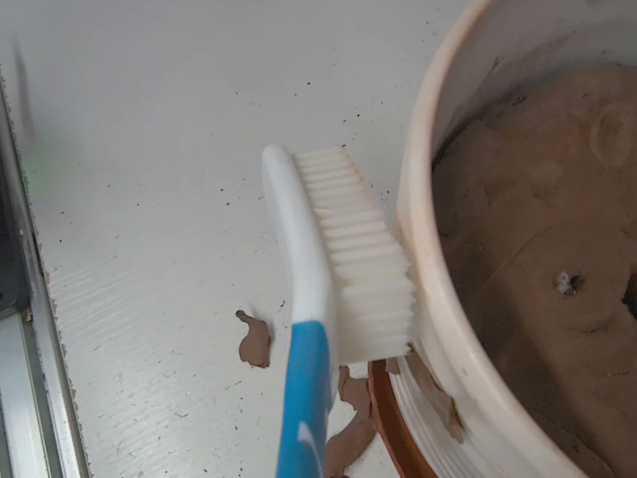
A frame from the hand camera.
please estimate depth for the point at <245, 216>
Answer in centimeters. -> 33.1
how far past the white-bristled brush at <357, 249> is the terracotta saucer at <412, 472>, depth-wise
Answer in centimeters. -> 9.2
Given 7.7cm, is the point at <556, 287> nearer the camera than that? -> No.
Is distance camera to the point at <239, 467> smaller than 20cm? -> No.
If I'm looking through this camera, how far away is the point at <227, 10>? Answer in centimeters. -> 40.9
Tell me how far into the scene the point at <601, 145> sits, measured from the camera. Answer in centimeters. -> 20.5
